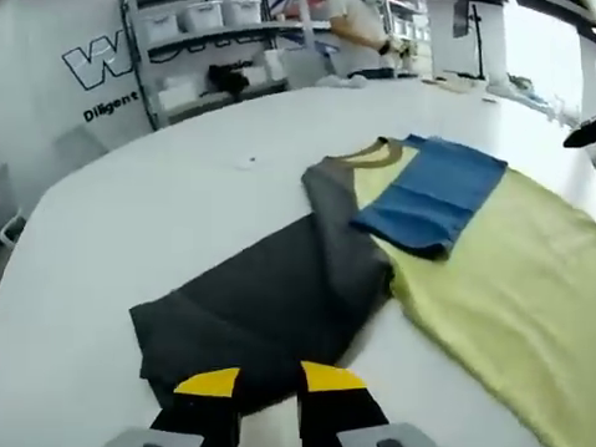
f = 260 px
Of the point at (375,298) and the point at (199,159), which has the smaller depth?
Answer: the point at (375,298)
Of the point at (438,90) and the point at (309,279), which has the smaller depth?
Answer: the point at (309,279)
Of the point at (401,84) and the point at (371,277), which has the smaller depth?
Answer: the point at (371,277)
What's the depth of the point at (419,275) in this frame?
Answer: about 17.7 cm
